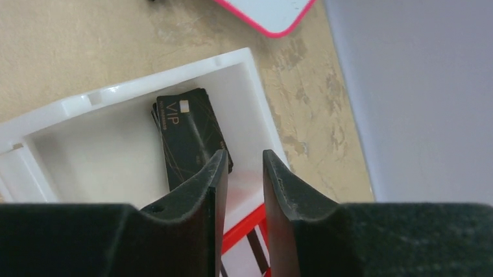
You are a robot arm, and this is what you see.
does the white bin at x=246, y=56 fall within 300 mm of gripper tips
yep
